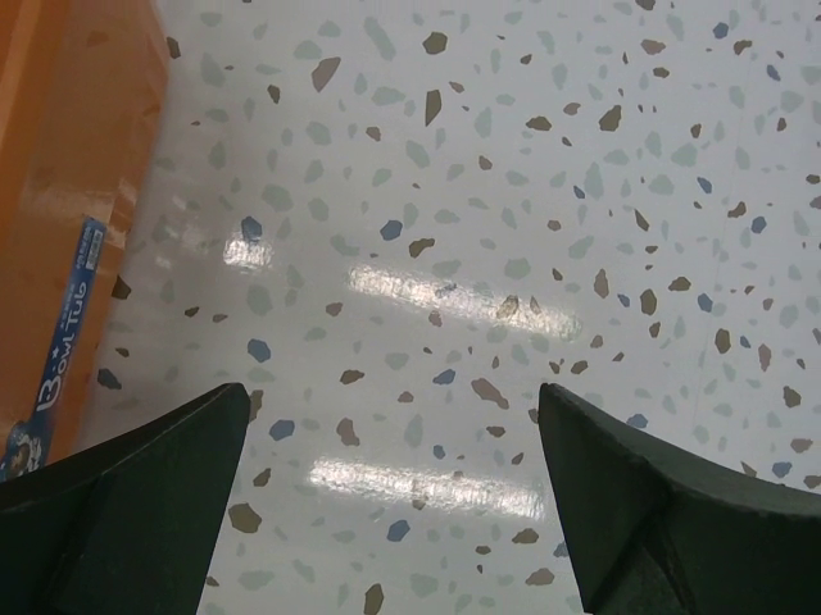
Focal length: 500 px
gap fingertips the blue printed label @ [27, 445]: 17 cm
